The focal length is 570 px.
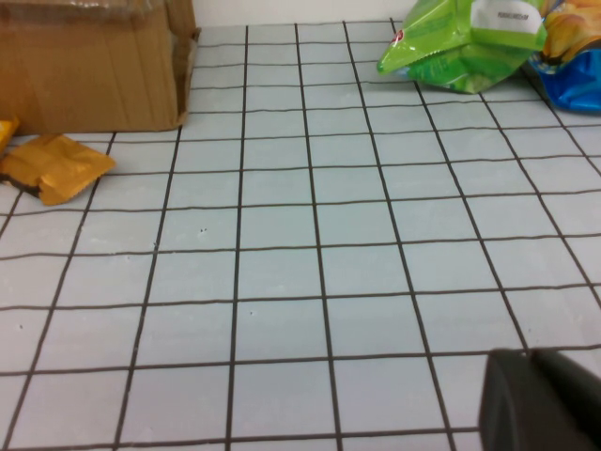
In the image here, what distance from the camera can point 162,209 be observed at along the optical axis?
0.357m

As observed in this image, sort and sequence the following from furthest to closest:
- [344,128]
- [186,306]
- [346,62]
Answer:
[346,62] > [344,128] > [186,306]

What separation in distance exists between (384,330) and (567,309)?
0.098 meters

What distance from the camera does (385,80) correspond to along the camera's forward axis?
0.479 metres

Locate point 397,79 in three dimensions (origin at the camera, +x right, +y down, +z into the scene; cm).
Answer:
(8.4, -13.3, 48.1)

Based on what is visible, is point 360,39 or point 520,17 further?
point 360,39

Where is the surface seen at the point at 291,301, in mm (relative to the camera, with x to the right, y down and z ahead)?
(-4, 34, 303)

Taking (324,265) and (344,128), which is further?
(344,128)

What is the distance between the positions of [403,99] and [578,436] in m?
0.402

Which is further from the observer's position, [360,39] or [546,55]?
[360,39]

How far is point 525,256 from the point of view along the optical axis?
329 millimetres

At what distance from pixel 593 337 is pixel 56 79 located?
35.9cm

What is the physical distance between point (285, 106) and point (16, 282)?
235 millimetres

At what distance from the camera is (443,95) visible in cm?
46.1

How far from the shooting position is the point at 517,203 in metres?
0.363

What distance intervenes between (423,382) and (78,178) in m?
0.239

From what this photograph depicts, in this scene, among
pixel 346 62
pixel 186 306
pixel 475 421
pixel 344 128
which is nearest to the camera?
pixel 475 421

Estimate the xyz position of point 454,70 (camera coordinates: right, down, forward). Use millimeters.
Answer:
(121, -129, 442)

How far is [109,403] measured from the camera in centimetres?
25.9

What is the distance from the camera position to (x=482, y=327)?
0.291 meters

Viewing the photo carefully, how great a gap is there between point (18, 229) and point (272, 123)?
0.191 m

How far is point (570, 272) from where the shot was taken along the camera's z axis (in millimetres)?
320

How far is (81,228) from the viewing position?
13.58 inches
